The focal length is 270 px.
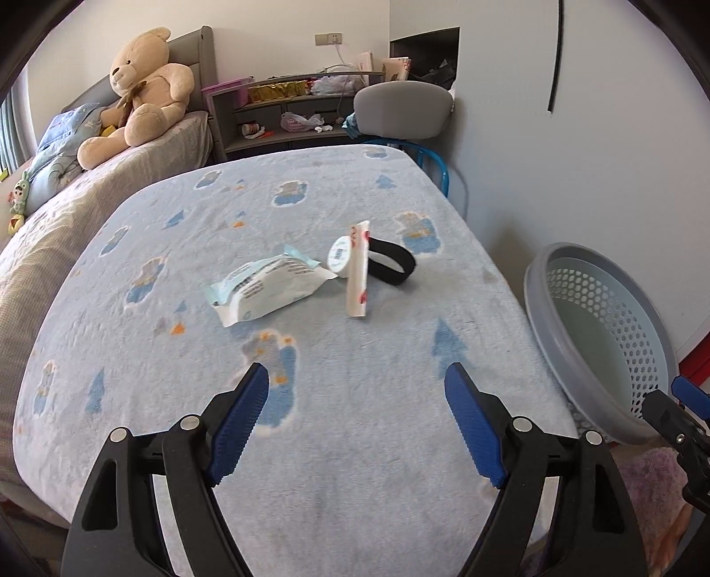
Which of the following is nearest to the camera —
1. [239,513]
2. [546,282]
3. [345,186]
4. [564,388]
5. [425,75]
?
[239,513]

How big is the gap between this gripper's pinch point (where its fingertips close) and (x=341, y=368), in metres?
0.07

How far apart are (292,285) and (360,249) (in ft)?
0.22

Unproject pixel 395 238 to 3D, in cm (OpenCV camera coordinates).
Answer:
(4.4, -7.3, 30.3)

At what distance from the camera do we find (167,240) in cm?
32.1

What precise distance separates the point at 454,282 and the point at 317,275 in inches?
5.23

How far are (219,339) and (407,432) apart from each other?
170 mm

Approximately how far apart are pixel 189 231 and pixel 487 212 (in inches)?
31.54

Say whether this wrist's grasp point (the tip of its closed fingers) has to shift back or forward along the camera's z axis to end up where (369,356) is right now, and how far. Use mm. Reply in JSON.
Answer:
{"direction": "forward", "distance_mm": 77}

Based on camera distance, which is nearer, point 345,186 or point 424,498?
point 424,498

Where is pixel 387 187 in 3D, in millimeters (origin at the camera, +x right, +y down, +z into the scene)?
(47, -178, 391)

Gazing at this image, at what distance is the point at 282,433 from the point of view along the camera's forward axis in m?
0.17

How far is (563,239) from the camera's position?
459 millimetres

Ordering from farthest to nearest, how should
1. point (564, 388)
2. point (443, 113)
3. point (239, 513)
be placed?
point (443, 113)
point (564, 388)
point (239, 513)

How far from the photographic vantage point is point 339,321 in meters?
0.23

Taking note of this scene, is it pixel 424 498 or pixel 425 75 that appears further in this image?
pixel 425 75

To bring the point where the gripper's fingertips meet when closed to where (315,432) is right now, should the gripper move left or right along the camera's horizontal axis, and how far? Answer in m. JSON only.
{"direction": "left", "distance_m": 0.028}

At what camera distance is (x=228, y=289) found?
215 millimetres

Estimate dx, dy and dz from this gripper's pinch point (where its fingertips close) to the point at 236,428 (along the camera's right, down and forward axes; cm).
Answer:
(-4.0, 0.7, -5.2)

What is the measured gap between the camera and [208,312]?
23.6 centimetres

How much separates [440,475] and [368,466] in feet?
0.16

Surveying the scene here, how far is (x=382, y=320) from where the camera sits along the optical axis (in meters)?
0.23

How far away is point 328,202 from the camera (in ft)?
1.19

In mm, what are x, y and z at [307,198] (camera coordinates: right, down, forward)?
(-71, -151, 370)

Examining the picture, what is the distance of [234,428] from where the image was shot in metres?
0.08

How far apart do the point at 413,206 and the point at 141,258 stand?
0.40 m
